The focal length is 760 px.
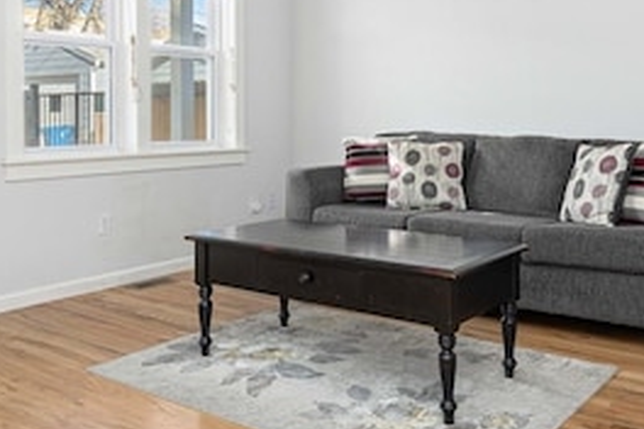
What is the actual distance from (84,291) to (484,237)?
7.27 ft

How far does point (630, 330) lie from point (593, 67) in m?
1.50

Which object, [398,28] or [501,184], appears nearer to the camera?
[501,184]

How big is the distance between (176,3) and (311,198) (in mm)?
1640

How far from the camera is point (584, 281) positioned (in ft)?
11.0

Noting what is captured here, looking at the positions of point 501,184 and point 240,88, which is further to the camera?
point 240,88

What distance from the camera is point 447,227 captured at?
3.81m

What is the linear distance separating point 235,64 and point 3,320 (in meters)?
2.23

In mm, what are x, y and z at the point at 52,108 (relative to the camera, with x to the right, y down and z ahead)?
(-1470, -599, 4262)

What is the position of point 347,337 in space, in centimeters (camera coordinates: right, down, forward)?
(12, 52, 342)

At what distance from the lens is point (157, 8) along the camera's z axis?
15.4 feet

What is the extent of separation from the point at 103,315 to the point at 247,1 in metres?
2.42

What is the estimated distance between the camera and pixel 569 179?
12.8ft

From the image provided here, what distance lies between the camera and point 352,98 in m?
5.31

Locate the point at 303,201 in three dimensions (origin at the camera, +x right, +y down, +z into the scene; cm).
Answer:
(-9, -9, 428)

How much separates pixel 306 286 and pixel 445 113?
2329 mm

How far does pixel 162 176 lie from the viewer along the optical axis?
4.76 meters

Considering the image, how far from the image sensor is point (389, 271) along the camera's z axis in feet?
8.48

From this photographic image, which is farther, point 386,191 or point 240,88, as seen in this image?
point 240,88

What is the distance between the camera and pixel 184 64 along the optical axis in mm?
4976

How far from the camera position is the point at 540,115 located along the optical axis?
436cm

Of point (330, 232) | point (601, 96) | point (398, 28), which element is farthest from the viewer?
point (398, 28)

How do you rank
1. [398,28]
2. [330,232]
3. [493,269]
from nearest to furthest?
1. [493,269]
2. [330,232]
3. [398,28]
